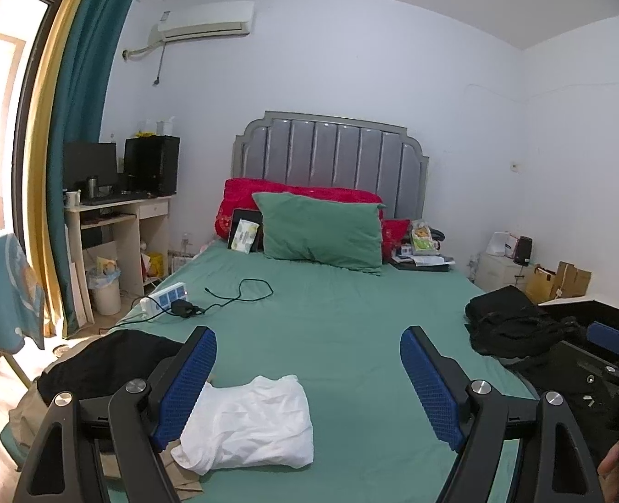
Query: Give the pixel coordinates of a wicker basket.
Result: I can't find the wicker basket in this picture.
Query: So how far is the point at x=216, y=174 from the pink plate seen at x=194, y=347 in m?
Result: This image doesn't seem to have a pink plate in it.
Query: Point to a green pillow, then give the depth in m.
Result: x=321, y=232, 1.37 meters
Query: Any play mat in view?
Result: No.
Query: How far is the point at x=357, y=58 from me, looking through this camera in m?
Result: Roughly 1.71 meters from the viewpoint.
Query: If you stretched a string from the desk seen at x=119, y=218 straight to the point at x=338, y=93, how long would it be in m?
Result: Somewhere around 1.67 meters.
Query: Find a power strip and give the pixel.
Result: x=165, y=296
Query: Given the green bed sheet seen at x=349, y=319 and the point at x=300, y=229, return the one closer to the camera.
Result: The closer one is the green bed sheet seen at x=349, y=319.
